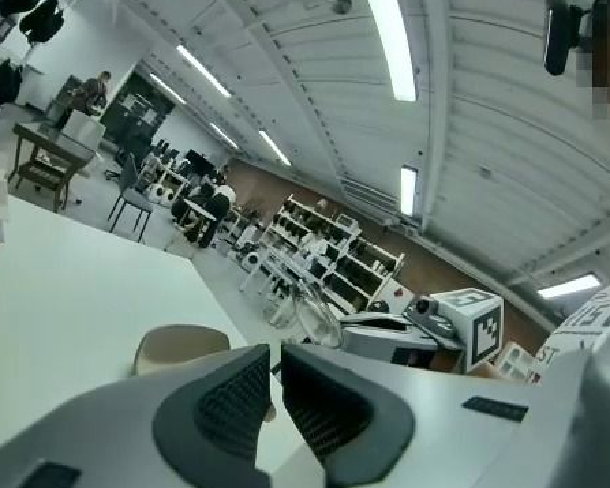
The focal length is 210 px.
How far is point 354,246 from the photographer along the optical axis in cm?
422.6

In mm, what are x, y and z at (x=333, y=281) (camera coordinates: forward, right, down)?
(4117, 582, 751)

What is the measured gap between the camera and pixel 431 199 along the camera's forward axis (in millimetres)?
2897

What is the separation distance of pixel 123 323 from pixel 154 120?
551.9cm

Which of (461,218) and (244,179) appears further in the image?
(244,179)

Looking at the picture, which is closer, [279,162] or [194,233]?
[194,233]

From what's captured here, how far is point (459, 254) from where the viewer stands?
3.572 meters

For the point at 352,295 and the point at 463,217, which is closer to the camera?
the point at 463,217

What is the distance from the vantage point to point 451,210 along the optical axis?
10.160ft

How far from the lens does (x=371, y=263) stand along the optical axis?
3984mm

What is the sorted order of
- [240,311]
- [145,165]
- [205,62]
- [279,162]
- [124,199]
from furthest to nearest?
[279,162] → [145,165] → [205,62] → [240,311] → [124,199]

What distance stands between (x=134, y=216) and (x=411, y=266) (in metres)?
4.827

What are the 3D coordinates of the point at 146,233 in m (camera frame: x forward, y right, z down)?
(2.132, -1.987, -0.133)

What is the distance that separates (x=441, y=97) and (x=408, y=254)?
3.088 metres

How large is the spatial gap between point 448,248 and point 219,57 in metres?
5.360

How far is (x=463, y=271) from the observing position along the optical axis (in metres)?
3.512

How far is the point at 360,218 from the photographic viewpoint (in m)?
4.509

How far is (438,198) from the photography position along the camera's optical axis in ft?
10.047

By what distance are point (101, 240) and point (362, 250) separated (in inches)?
162.99

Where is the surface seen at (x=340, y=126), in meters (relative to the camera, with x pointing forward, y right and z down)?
(3.015, 0.601, -1.856)

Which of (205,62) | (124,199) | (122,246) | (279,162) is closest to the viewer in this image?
(122,246)

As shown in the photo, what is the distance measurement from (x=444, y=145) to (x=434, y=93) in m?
0.594

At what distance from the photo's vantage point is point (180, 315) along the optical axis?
374 millimetres
